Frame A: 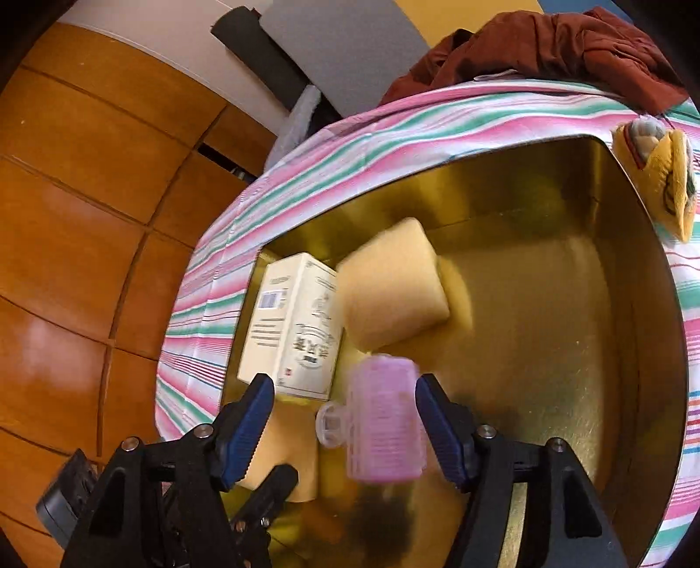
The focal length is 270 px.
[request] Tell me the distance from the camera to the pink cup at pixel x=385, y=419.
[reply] 4.8 inches
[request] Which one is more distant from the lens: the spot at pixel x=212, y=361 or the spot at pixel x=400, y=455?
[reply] the spot at pixel x=212, y=361
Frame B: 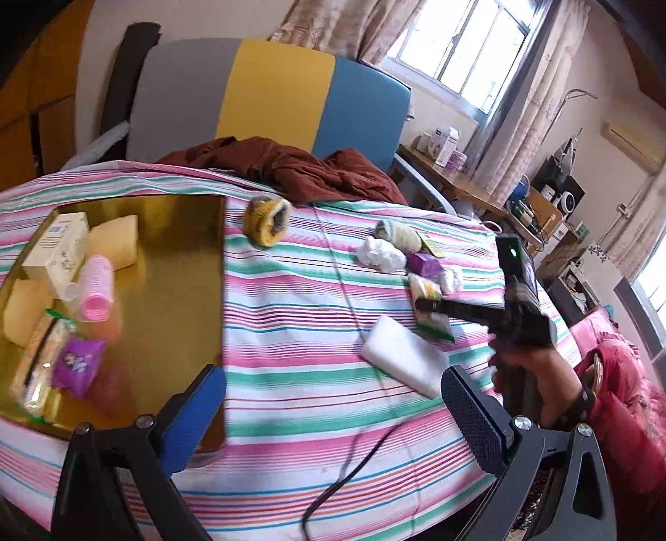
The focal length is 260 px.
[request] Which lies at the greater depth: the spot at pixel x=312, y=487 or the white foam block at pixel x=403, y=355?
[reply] the white foam block at pixel x=403, y=355
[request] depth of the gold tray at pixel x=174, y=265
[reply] 10.2 inches
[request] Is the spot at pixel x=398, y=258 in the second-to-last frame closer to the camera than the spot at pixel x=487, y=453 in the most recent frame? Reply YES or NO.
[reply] NO
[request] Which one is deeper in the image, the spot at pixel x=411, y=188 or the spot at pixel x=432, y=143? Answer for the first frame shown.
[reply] the spot at pixel x=432, y=143
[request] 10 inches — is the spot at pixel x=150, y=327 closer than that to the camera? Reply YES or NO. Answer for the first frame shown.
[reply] NO
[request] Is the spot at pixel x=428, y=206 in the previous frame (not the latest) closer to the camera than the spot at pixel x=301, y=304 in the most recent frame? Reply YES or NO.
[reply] YES
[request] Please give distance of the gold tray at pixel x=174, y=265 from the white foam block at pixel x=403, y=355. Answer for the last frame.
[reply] 10.7 inches
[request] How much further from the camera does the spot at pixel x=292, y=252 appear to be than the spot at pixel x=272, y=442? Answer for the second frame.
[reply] 6.9 inches
